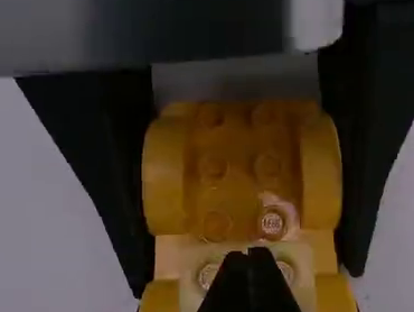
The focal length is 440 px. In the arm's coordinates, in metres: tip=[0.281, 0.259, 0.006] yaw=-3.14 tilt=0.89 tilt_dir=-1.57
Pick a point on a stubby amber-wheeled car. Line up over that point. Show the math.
Stubby amber-wheeled car: pixel (240, 193)
Where the gripper would land: (250, 288)
Error right in the image ≈ -0.003 m
Error up in the image ≈ 0.021 m
Image right, in the arm's axes = (cos(yaw), sin(yaw)) = (cos(-3.14), sin(-3.14)) = (-1.000, -0.002)
Image up, in the arm's axes = (-sin(yaw), cos(yaw)) = (0.002, -1.000)
Move = error right * image right + error up * image up = -0.003 * (-1.000, -0.002) + 0.021 * (0.002, -1.000) = (0.003, -0.021) m
Target = tip + move = (0.281, 0.259) + (0.003, -0.021) = (0.284, 0.238) m
Distance to move = sqrt(0.003^2 + (-0.021)^2) = 0.021 m
Lined up already (within 0.02 m)? 0.021 >= 0.02, so no
